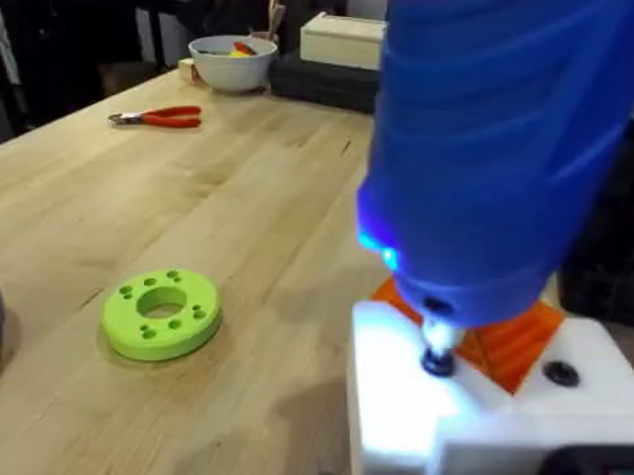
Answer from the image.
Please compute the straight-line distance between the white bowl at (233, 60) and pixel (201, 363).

59 cm.

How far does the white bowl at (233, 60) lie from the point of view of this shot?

79 cm.

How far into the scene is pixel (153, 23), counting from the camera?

256 cm.

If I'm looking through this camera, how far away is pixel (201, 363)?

36 cm.

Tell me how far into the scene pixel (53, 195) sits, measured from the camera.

55 cm.

